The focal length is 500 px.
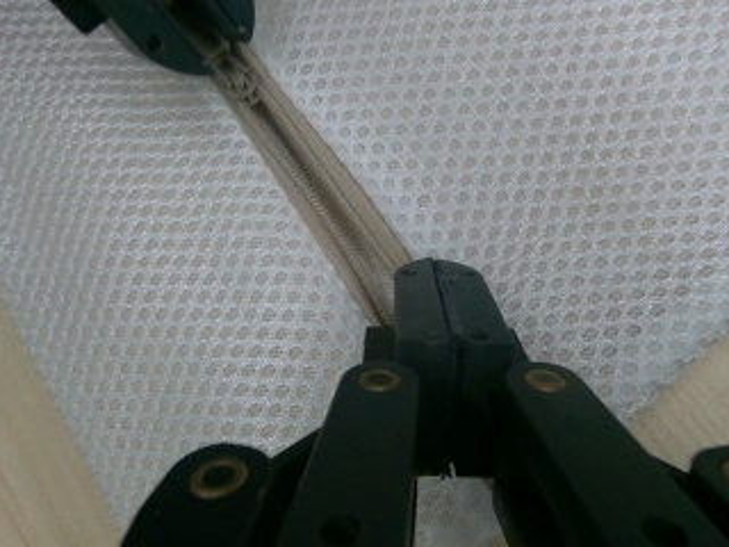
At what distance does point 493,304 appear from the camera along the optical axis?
82mm

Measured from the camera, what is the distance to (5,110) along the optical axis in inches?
5.38

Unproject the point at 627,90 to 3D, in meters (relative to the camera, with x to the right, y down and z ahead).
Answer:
(0.061, -0.043, 0.111)

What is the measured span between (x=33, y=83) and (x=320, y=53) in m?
0.079

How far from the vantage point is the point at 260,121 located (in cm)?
12.5

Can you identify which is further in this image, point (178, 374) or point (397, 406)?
point (178, 374)

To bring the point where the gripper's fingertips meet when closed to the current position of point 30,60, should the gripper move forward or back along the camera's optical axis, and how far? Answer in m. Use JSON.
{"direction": "forward", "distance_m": 0.025}

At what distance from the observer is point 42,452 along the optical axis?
0.400 feet

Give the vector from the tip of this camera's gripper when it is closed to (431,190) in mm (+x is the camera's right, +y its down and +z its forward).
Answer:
(1, -26, 3)

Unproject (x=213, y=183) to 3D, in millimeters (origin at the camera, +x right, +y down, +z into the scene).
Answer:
(-37, -22, 125)

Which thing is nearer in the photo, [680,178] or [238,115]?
[680,178]

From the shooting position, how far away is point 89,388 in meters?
0.123

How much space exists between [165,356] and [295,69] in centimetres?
7.7

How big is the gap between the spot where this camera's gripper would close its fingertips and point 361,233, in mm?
23

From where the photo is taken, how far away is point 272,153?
12.3 centimetres

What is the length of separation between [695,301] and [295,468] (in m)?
0.091

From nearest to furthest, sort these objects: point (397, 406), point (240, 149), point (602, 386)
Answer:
point (397, 406) → point (602, 386) → point (240, 149)

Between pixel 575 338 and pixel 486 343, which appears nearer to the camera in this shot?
pixel 486 343

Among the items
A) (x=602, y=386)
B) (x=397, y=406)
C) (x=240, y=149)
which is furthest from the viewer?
(x=240, y=149)

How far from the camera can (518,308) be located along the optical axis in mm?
104

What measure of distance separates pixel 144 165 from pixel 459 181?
0.260 feet

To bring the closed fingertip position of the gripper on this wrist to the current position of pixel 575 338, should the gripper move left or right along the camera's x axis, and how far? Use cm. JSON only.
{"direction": "right", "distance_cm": 3.0}

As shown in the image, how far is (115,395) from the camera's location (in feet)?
0.397

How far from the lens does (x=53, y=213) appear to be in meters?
0.130

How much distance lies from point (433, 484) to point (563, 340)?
0.041m

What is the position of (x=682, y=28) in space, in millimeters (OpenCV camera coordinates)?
(74, -57, 111)

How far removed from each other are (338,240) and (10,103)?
98 millimetres
